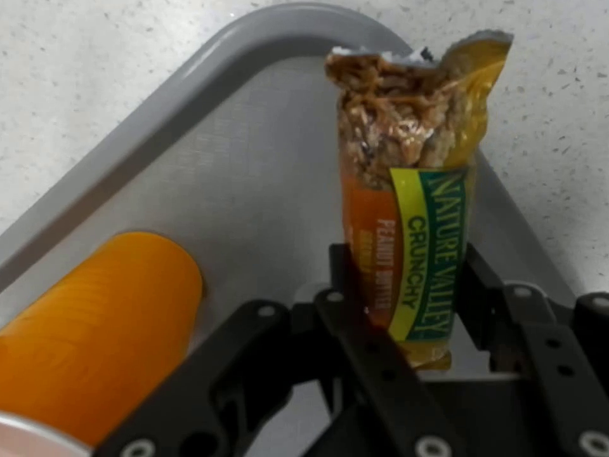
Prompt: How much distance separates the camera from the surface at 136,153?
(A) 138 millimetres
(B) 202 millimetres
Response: B

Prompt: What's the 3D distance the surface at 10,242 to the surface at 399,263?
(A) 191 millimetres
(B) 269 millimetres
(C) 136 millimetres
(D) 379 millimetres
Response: A

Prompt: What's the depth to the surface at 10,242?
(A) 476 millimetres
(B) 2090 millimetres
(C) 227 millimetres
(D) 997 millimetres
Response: C

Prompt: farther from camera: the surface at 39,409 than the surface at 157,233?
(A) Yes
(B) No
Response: B

